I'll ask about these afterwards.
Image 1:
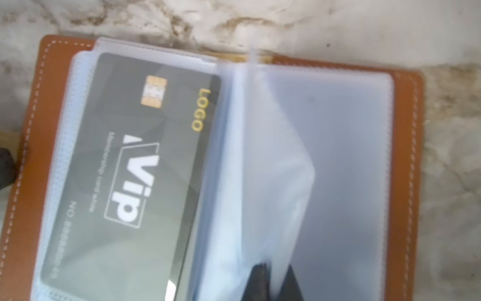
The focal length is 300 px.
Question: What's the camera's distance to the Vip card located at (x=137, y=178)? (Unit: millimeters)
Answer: 117 millimeters

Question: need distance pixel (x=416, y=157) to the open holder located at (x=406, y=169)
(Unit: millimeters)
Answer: 5 millimeters

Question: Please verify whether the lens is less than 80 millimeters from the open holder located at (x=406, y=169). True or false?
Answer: False

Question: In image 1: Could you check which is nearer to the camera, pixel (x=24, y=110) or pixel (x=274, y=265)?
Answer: Pixel (x=274, y=265)

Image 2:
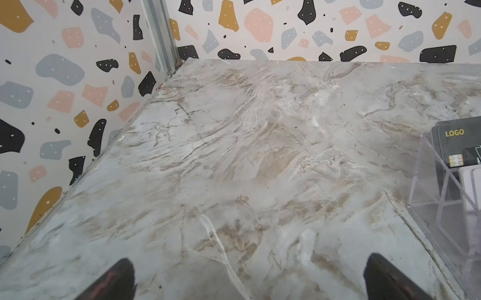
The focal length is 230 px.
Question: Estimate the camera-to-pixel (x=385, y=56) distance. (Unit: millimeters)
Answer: 434 millimeters

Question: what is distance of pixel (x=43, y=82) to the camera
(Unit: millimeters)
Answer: 295 millimeters

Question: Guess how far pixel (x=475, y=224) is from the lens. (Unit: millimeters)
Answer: 151 millimeters

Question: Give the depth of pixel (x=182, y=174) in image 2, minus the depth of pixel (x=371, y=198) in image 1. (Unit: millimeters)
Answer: 163 millimeters

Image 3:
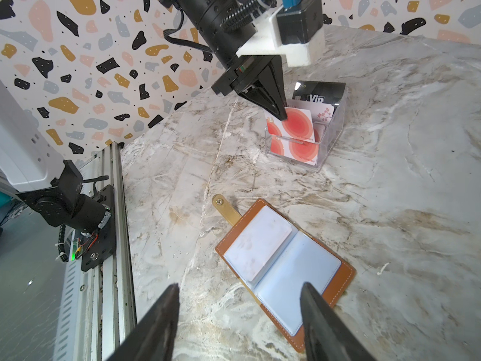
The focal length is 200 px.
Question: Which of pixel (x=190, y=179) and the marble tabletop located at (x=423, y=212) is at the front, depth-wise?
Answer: The marble tabletop located at (x=423, y=212)

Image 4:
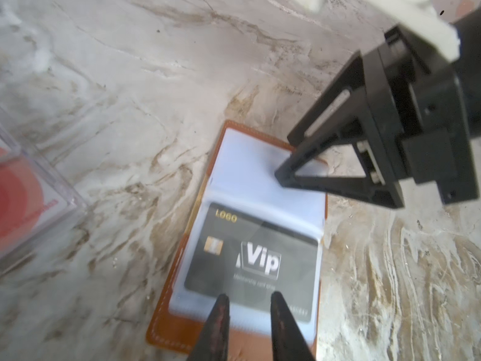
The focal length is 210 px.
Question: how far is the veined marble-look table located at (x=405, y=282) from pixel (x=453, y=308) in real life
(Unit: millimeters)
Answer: 52 millimeters

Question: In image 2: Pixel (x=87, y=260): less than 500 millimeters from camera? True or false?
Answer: True

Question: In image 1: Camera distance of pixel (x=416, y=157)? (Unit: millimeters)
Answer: 105 millimeters

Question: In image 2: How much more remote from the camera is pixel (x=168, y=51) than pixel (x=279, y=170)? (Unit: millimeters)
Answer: 236 millimeters

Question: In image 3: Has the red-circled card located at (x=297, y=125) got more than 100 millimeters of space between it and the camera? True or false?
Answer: True

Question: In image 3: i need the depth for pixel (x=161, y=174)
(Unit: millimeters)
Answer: 470 millimeters

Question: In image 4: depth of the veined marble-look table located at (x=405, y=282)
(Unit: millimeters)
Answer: 169 millimeters

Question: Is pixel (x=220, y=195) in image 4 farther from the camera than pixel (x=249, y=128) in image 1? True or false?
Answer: True

